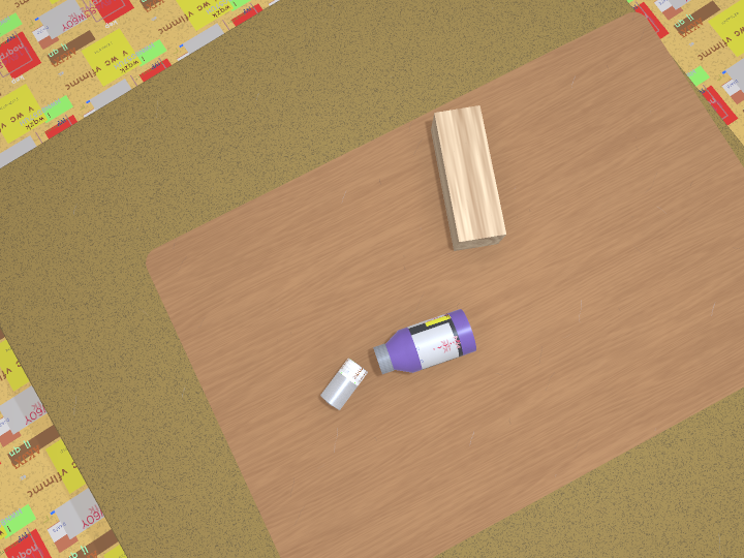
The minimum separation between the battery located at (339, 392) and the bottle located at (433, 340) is 1.4 centimetres.
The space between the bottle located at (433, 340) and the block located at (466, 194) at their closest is 6.8 centimetres.
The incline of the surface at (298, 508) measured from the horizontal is 0 degrees.
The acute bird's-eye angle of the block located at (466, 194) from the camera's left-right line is 81 degrees.
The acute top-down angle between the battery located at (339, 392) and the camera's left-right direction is 53 degrees.
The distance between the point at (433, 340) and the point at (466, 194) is 15.9 centimetres.
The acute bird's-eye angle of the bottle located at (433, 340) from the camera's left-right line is 19 degrees.
